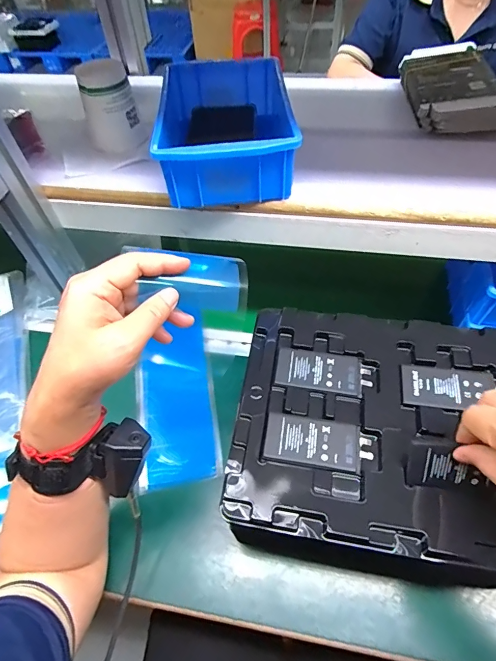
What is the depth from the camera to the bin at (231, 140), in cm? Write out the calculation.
Edge pixels: (150, 139), (302, 138)
Actual span parallel to the image plane ≈ 16.3 cm
Span in pixels = √((302 − 150)² + (139 − 138)²) = 152 px
Focal length ≈ 380 px
Depth = focal length × actual span ÷ span in pixels = 380 × 16.3 ÷ 152 = 40.8 cm
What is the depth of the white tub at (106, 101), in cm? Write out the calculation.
Edge pixels: (94, 59), (125, 155)
Actual span parallel to the image plane ≈ 11.7 cm
Span in pixels = √((125 − 94)² + (155 − 59)²) = 101 px
Depth = focal length × actual span ÷ span in pixels = 380 × 11.7 ÷ 101 = 44.0 cm
